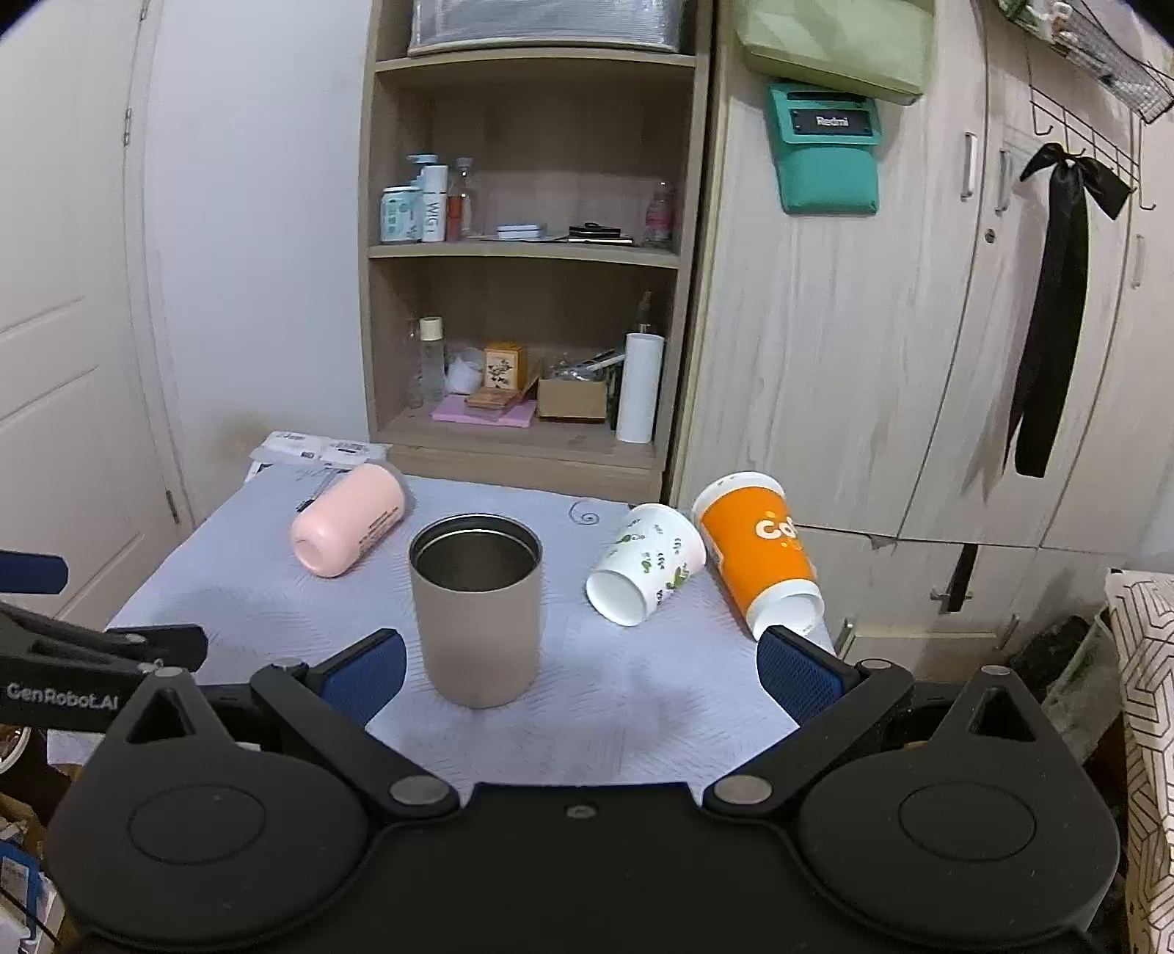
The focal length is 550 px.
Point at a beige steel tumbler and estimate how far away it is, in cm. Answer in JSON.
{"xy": [478, 610], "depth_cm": 27.3}
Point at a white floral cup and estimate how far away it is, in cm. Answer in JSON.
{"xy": [646, 566], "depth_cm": 38.1}
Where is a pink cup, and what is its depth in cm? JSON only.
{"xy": [349, 528], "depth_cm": 40.3}
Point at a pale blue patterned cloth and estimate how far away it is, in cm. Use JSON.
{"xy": [646, 705], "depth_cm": 33.4}
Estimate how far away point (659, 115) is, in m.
0.77
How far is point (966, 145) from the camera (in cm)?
46.7
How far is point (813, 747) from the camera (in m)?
0.06
